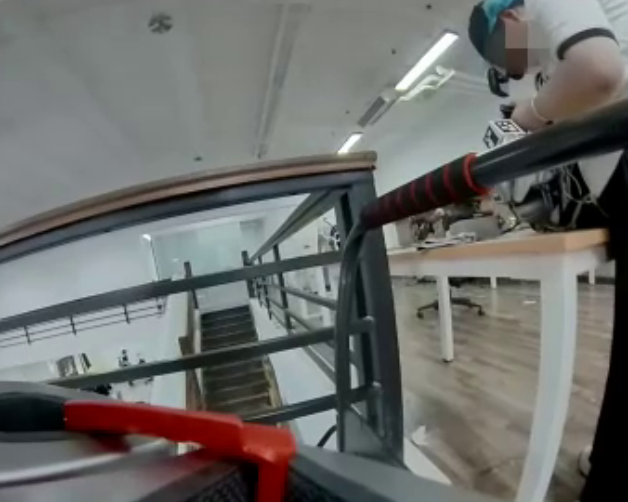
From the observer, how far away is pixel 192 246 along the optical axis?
6.783 m

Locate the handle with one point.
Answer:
(170,426)

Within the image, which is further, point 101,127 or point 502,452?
point 101,127

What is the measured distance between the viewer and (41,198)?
14.880 ft

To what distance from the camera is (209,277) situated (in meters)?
0.606

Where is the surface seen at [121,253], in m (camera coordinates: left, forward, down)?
(4.683, 5.931, -0.089)

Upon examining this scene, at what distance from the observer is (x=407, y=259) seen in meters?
0.840

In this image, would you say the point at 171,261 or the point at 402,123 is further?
the point at 171,261

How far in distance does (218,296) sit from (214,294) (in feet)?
0.359

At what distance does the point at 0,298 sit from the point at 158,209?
8.331 metres

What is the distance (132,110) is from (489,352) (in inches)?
207.63

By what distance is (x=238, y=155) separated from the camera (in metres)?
6.299

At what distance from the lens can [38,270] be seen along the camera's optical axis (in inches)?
194.91

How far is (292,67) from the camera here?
3.780 m

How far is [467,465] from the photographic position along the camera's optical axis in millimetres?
791

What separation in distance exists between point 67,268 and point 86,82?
480.3cm

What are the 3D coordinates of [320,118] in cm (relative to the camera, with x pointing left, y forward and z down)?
(-17.7, 545.4, -260.3)

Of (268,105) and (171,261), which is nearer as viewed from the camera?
(268,105)
